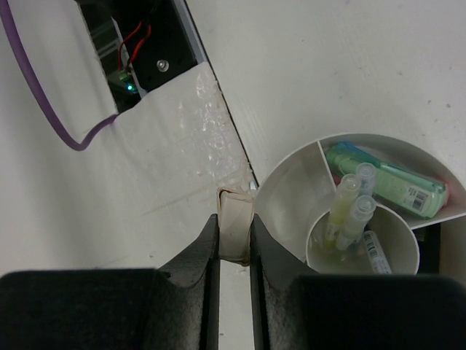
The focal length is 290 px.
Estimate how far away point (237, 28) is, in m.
0.303
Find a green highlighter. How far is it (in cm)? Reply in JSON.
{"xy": [421, 195], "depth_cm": 17.7}
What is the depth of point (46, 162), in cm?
37.1
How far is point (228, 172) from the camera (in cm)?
30.4
